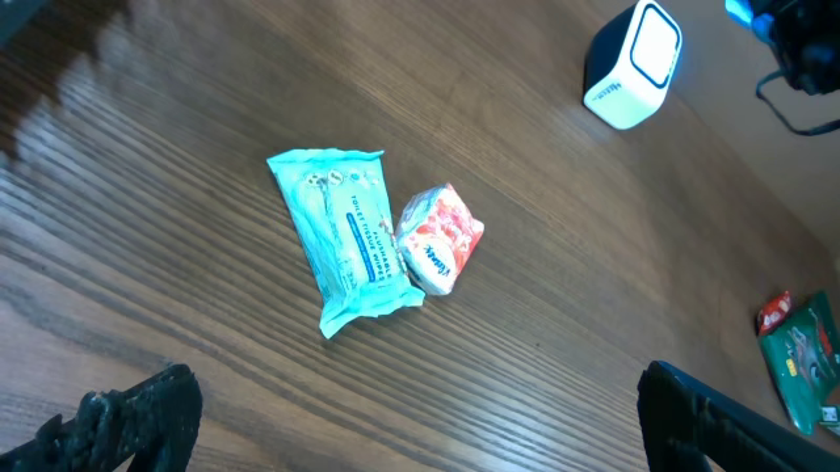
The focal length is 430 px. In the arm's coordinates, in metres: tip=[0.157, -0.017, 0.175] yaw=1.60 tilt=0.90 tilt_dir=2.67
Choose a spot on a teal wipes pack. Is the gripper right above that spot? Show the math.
Teal wipes pack: at (331, 178)
Going straight down, the gripper lands at: (250, 376)
Error right in the picture ≈ 0.032 m
Error up in the picture ≈ 0.127 m
Picture right, in the arm's axes = (cos(yaw), sin(yaw)) = (cos(1.60), sin(1.60)) = (-0.029, 1.000)
Picture up, in the arm's axes = (-sin(yaw), cos(yaw)) = (-1.000, -0.029)
Move = error right × picture right + error up × picture up = 0.032 × (-0.029, 1.000) + 0.127 × (-1.000, -0.029) = (-0.128, 0.028) m
Target = tip + move = (0.157, -0.017) + (-0.128, 0.028) = (0.029, 0.011) m
Distance to move = √((-0.128)² + 0.028²) = 0.131 m
Lined up (within 0.02 m)? 0.131 ≥ 0.02, so no
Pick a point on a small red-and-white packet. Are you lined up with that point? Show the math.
Small red-and-white packet: at (439, 230)
Going straight down, the gripper lands at: (250, 376)
Error right in the picture ≈ 0.114 m
Error up in the picture ≈ 0.104 m
Picture right, in the arm's axes = (cos(yaw), sin(yaw)) = (cos(1.60), sin(1.60)) = (-0.029, 1.000)
Picture up, in the arm's axes = (-sin(yaw), cos(yaw)) = (-1.000, -0.029)
Move = error right × picture right + error up × picture up = 0.114 × (-0.029, 1.000) + 0.104 × (-1.000, -0.029) = (-0.107, 0.111) m
Target = tip + move = (0.157, -0.017) + (-0.107, 0.111) = (0.050, 0.094) m
Distance to move = √((-0.107)² + 0.111²) = 0.154 m
Lined up (within 0.02 m)? 0.154 ≥ 0.02, so no
